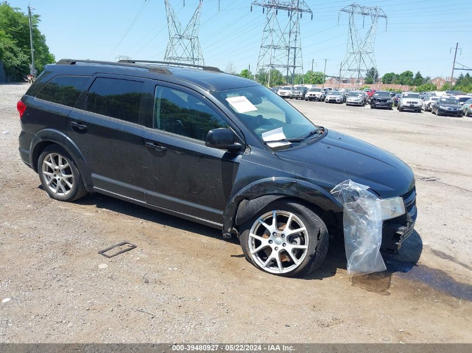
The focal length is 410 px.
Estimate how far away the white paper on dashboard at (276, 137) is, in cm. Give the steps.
Opposite edges: (261, 134), (290, 144)
Actual size ≈ 32.3 cm
Apparent size = √((290 − 261)² + (144 − 134)²) = 31 px
Depth = focal length × actual size ÷ apparent size = 410 × 32.3 ÷ 31 = 427.2 cm
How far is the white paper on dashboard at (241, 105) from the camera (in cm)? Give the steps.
Opposite edges: (225, 98), (257, 109)
Actual size ≈ 37.2 cm
Apparent size = √((257 − 225)² + (109 − 98)²) = 34 px
Depth = focal length × actual size ÷ apparent size = 410 × 37.2 ÷ 34 = 448.6 cm
